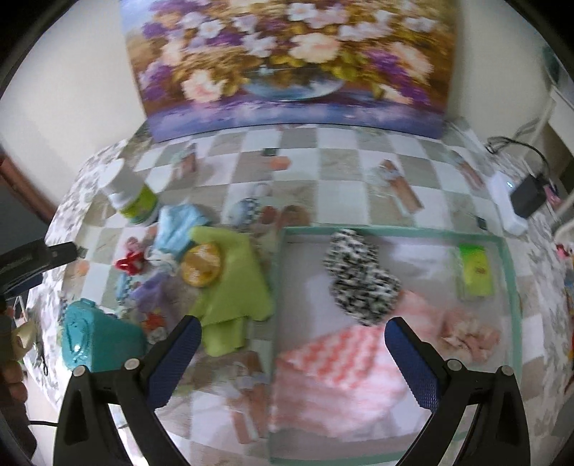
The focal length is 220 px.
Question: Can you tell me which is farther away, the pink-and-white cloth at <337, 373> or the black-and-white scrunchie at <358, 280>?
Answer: The black-and-white scrunchie.

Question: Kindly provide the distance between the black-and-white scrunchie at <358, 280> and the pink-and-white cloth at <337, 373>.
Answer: 86 mm.

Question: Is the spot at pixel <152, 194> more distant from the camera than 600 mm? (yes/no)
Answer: No.

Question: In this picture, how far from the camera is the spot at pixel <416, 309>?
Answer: 160 mm.

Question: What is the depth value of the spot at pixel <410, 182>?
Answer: 271 mm.

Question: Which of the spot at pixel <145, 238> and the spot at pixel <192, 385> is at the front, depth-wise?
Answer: The spot at pixel <192, 385>.

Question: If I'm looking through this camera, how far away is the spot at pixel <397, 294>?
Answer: 161 mm.

